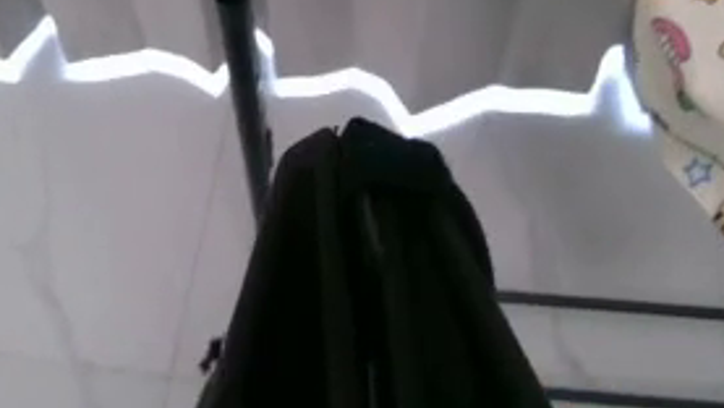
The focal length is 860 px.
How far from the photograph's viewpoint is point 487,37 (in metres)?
1.312

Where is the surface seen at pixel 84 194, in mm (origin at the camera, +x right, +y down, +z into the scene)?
(-447, -15, 1335)

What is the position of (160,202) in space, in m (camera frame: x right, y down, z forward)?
(-0.324, -0.002, 1.341)

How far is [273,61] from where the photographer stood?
1399mm

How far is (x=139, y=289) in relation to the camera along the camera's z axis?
4.205 feet

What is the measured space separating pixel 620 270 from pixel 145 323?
2.397 ft

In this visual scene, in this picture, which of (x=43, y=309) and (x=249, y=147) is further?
(x=43, y=309)

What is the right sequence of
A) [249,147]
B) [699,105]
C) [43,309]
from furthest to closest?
[43,309] → [249,147] → [699,105]

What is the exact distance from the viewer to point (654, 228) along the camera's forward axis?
4.556ft

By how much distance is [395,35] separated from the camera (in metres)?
1.317

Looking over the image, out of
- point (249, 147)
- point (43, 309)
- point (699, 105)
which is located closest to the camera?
point (699, 105)

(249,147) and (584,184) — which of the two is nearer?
(249,147)

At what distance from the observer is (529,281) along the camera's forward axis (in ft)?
4.429

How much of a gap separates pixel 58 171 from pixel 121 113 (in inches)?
5.58

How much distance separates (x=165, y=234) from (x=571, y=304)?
0.630 m

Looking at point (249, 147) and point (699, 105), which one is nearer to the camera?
point (699, 105)

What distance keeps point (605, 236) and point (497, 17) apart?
1.266ft

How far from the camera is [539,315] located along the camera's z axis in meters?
1.331

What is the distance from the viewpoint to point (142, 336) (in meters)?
1.254

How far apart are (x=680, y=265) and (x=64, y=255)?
37.49 inches

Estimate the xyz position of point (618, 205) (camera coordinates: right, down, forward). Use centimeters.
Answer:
(39.9, 0.1, 140.0)

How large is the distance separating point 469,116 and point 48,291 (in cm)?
73.1

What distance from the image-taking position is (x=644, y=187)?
1.413 meters
